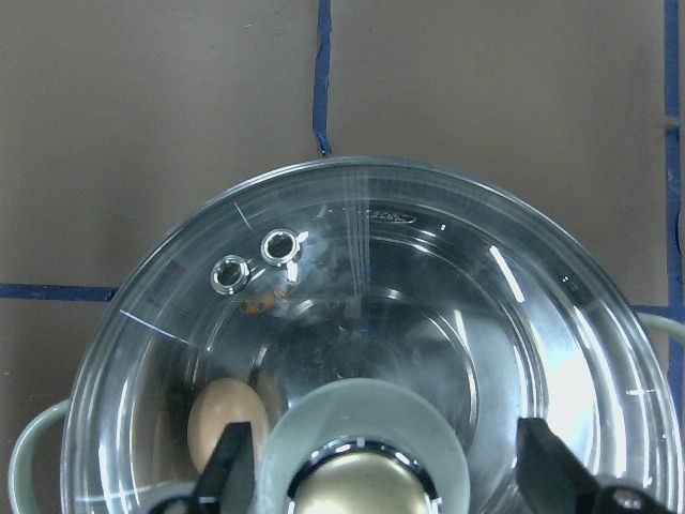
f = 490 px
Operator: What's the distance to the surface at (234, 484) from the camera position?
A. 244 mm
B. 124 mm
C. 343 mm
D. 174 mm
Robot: B
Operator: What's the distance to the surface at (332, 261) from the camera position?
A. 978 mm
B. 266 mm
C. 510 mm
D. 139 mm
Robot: B
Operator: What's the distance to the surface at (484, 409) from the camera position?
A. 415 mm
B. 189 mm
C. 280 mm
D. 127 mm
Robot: C
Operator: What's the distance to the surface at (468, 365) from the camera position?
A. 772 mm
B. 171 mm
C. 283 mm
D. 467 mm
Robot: C
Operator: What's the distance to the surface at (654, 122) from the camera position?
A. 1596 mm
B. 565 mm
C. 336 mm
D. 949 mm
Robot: C
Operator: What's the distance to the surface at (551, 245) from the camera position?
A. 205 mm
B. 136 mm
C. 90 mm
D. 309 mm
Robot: A
